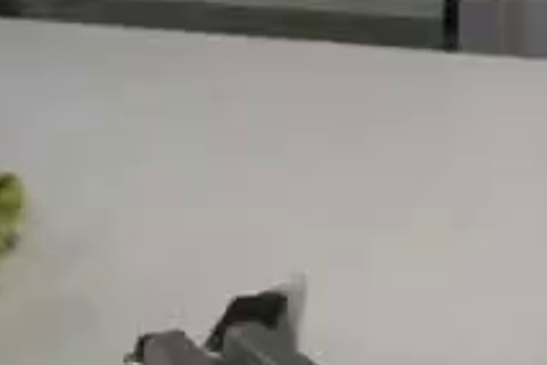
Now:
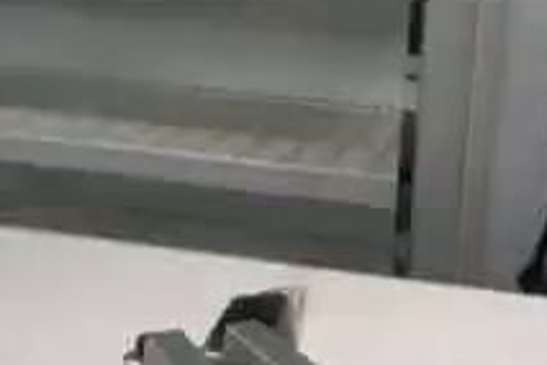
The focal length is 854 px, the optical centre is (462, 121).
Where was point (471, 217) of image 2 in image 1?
[506, 37]
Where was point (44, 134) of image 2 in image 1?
out of view
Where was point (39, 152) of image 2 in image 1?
out of view
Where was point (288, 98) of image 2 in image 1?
out of view
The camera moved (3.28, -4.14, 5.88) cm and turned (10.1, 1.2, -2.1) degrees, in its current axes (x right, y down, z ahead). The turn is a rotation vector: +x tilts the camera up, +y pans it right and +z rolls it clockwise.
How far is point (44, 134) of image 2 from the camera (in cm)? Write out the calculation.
Match in image 1: out of view, so can't triangulate
Depth ≈ 112.7 cm
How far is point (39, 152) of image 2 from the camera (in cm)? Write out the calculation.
Match in image 1: out of view, so can't triangulate
Depth ≈ 110.4 cm
